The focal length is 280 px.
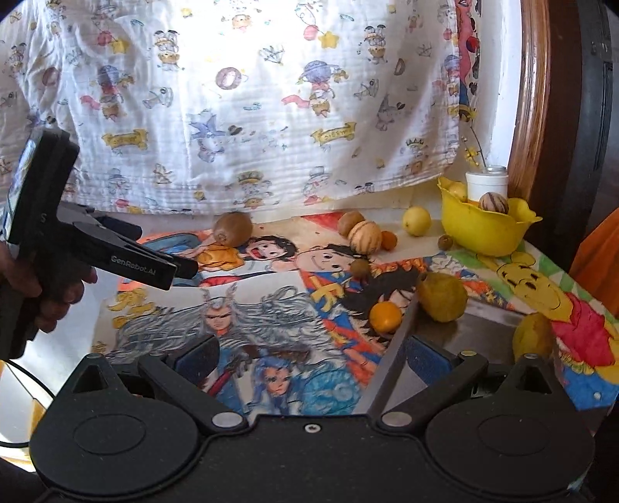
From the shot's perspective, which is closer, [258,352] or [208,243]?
[258,352]

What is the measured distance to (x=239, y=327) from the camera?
0.957 feet

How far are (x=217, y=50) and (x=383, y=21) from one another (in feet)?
0.81

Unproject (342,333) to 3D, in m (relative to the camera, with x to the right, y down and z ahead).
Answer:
(0.032, 0.069, 0.296)

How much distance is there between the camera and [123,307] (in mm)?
270

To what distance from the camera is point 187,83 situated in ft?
1.00

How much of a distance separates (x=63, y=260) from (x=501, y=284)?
0.53 metres

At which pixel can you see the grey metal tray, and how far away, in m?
(480, 333), 0.298 m

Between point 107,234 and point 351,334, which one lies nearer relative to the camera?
point 107,234

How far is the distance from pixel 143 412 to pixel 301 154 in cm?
39.8

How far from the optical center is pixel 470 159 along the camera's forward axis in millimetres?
497

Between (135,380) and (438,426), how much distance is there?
0.08 m

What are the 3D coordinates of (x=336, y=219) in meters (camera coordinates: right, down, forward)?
(0.045, -0.086, 0.523)

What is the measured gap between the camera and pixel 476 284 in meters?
0.38

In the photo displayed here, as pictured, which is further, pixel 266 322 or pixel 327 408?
pixel 266 322

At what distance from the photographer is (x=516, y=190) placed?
0.51 meters

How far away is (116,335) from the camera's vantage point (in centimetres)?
23.8

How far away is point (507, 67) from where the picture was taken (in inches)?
16.89
